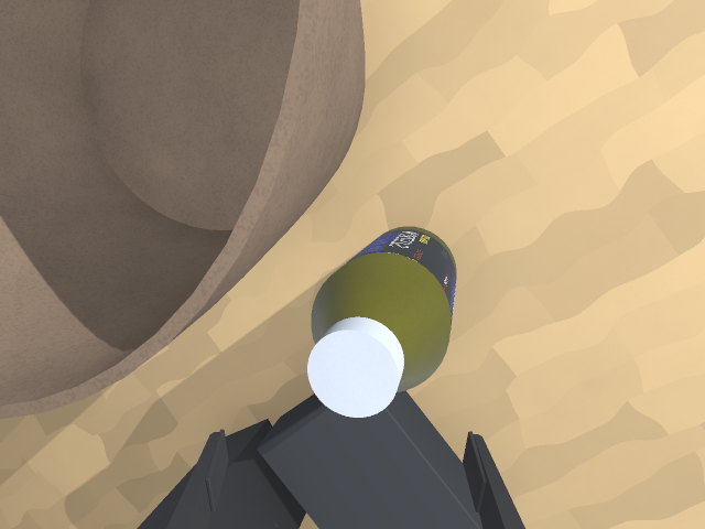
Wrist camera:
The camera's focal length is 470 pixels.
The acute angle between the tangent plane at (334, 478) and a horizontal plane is 0 deg.
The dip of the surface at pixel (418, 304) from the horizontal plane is 61 deg.
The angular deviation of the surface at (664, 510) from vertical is 90 deg.
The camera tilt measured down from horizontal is 72 deg.
